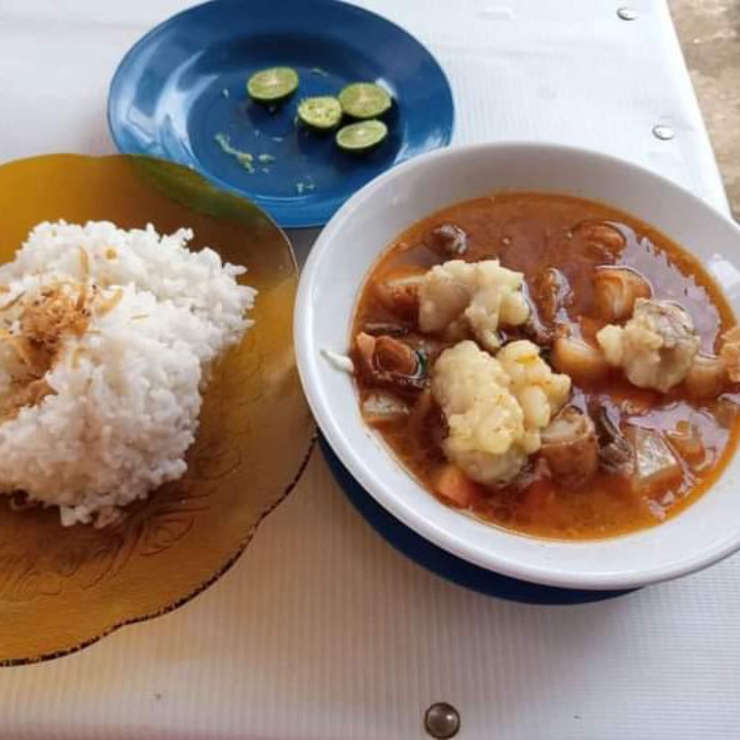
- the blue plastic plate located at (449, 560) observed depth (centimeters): 66.0
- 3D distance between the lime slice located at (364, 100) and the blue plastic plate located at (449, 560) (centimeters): 33.2
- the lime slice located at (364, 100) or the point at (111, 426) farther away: lime slice located at (364, 100)
